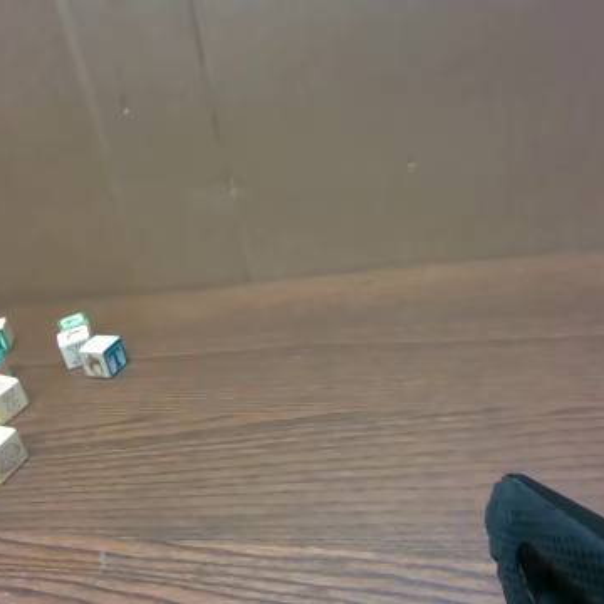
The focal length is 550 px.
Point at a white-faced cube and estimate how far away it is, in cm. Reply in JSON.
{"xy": [104, 359], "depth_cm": 50.7}
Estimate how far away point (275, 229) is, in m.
0.62
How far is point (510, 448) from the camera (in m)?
0.33
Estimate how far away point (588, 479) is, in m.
0.30
